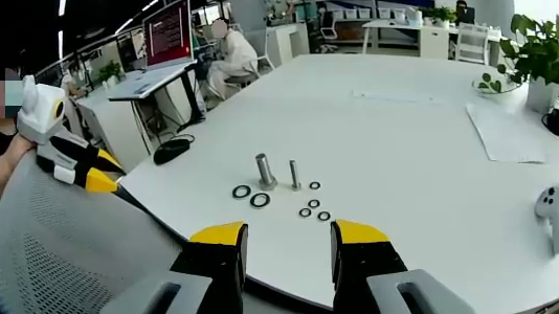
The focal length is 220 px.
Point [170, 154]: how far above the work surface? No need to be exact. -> Its height is 15 millimetres.
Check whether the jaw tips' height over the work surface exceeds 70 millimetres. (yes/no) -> yes
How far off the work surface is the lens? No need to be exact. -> The camera is at 286 millimetres.
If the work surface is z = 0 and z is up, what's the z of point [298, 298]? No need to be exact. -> Its height is 0 millimetres.
